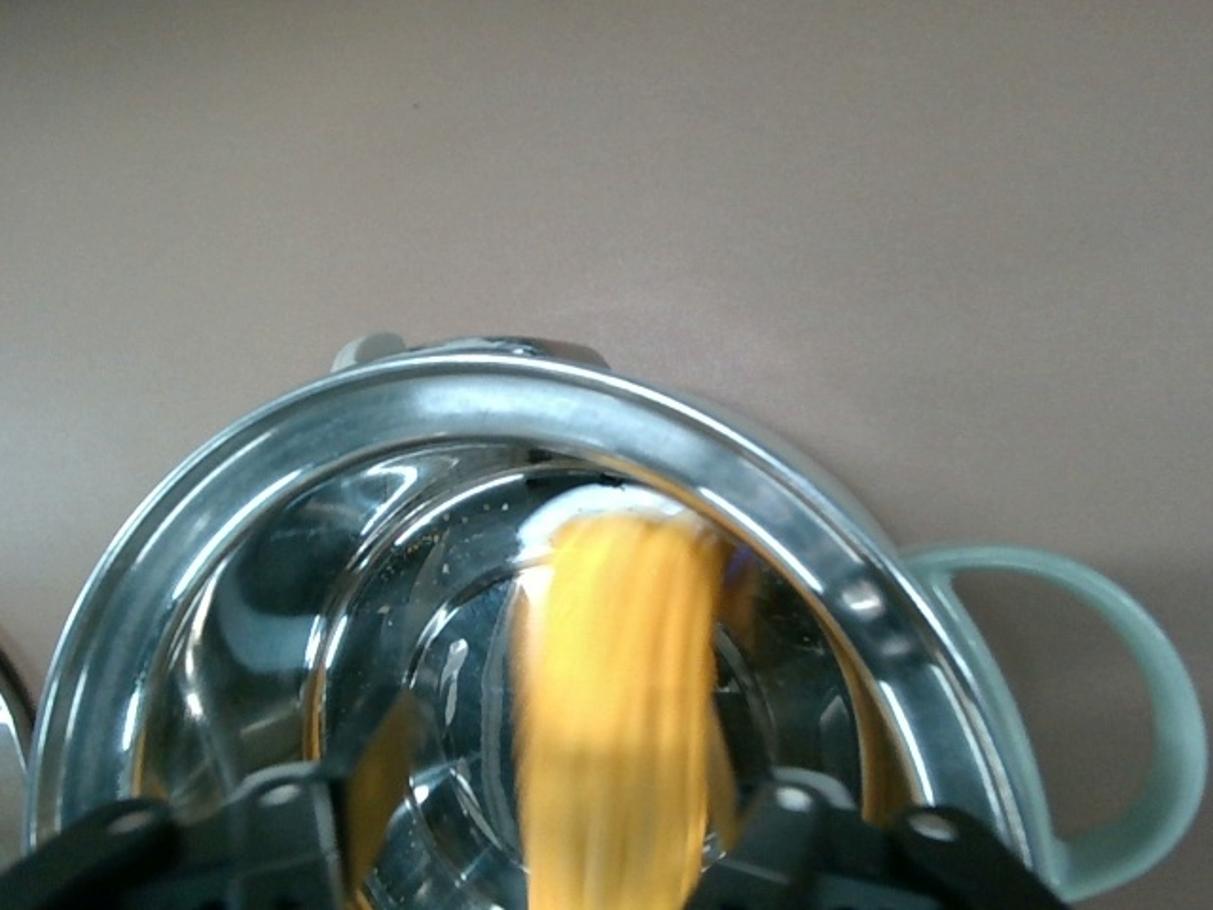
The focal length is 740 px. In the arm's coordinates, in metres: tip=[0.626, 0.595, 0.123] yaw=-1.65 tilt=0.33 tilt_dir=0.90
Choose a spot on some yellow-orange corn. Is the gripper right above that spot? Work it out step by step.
Yellow-orange corn: pixel (616, 704)
Going straight down, the gripper lands at: (566, 721)
Gap right in the picture ≈ 0.012 m
Gap up in the picture ≈ 0.004 m
Picture right, in the arm's axes = (cos(yaw), sin(yaw)) = (cos(-1.65), sin(-1.65)) = (-0.079, -0.997)
Picture up, in the arm's axes = (-sin(yaw), cos(yaw)) = (0.997, -0.079)
Move = gap right × picture right + gap up × picture up = 0.012 × (-0.079, -0.997) + 0.004 × (0.997, -0.079) = (0.003, -0.012) m
New position = tip + move = (0.626, 0.595) + (0.003, -0.012) = (0.629, 0.583) m
Distance to move = √(0.003² + (-0.012)²) = 0.012 m
Lined up (within 0.02 m)? 0.012 < 0.02, so yes
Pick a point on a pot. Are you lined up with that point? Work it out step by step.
Pot: pixel (571, 389)
Going straight down, the gripper lands at: (566, 721)
Gap right in the picture ≈ 0.006 m
Gap up in the picture ≈ 0.074 m
Picture right, in the arm's axes = (cos(yaw), sin(yaw)) = (cos(-1.65), sin(-1.65)) = (-0.079, -0.997)
Picture up, in the arm's axes = (-sin(yaw), cos(yaw)) = (0.997, -0.079)
Move = gap right × picture right + gap up × picture up = 0.006 × (-0.079, -0.997) + 0.074 × (0.997, -0.079) = (0.073, -0.012) m
New position = tip + move = (0.626, 0.595) + (0.073, -0.012) = (0.699, 0.583) m
Distance to move = √(0.073² + (-0.012)²) = 0.074 m
Lined up (within 0.02 m)? 0.074 ≥ 0.02, so no
